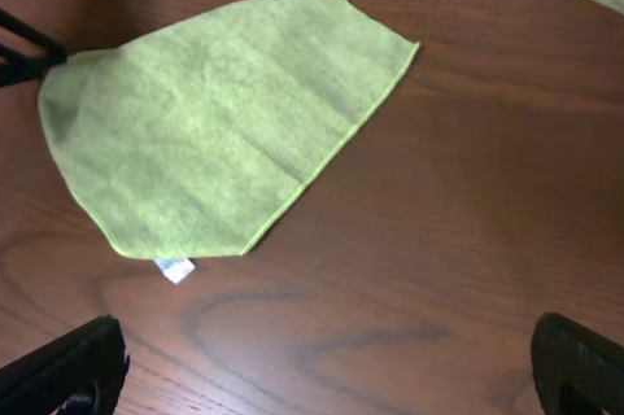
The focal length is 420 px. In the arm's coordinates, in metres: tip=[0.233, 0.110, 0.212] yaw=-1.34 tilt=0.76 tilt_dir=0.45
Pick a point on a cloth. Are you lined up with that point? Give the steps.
Cloth: at (200, 118)
Going straight down, the gripper lands at: (385, 332)
Error right in the picture ≈ -0.157 m
Error up in the picture ≈ 0.181 m
Picture right, in the arm's axes = (cos(yaw), sin(yaw)) = (cos(-1.34), sin(-1.34)) = (0.229, -0.973)
Picture up, in the arm's axes = (-sin(yaw), cos(yaw)) = (0.973, 0.229)
Move = error right × picture right + error up × picture up = -0.157 × (0.229, -0.973) + 0.181 × (0.973, 0.229) = (0.140, 0.194) m
New position = tip + move = (0.233, 0.110) + (0.140, 0.194) = (0.373, 0.304) m
Distance to move = √(0.140² + 0.194²) = 0.239 m
Lined up (within 0.02 m)? 0.239 ≥ 0.02, so no
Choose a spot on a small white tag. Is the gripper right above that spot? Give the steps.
Small white tag: at (177, 267)
Going straight down, the gripper lands at: (385, 332)
Error right in the picture ≈ -0.168 m
Error up in the picture ≈ 0.049 m
Picture right, in the arm's axes = (cos(yaw), sin(yaw)) = (cos(-1.34), sin(-1.34)) = (0.229, -0.973)
Picture up, in the arm's axes = (-sin(yaw), cos(yaw)) = (0.973, 0.229)
Move = error right × picture right + error up × picture up = -0.168 × (0.229, -0.973) + 0.049 × (0.973, 0.229) = (0.009, 0.175) m
New position = tip + move = (0.233, 0.110) + (0.009, 0.175) = (0.242, 0.285) m
Distance to move = √(0.009² + 0.175²) = 0.175 m
Lined up (within 0.02 m)? 0.175 ≥ 0.02, so no
